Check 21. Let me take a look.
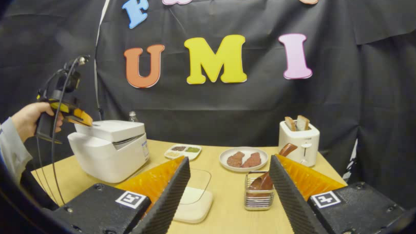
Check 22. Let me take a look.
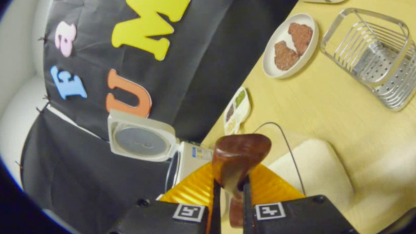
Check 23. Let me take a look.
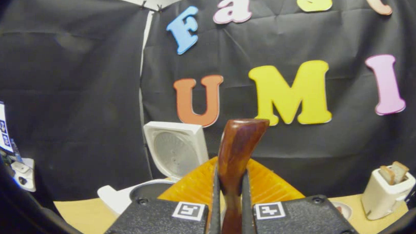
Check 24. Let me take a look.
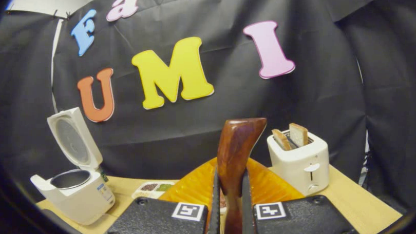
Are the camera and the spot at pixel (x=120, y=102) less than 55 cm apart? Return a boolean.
false
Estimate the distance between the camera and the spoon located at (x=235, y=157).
10.6 cm
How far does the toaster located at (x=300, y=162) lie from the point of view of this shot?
30.5 cm
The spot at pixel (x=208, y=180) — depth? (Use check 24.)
11.2 cm
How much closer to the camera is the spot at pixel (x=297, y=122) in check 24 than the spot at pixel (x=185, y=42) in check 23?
20.8 cm
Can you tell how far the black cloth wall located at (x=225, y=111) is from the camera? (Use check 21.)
93.8 cm
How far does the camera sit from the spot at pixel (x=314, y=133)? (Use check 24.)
67.4 cm
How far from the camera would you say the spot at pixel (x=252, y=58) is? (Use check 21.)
84.2 cm
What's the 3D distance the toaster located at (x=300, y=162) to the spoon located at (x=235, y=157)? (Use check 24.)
28.1 cm
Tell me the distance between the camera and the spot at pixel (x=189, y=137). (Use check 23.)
42.5 cm
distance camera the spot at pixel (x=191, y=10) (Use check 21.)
82.6 cm
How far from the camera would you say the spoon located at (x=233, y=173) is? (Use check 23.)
10.7 cm
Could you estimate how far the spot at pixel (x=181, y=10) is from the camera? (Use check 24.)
67.0 cm
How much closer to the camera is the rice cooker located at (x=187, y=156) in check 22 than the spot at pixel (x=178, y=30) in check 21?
43.3 cm
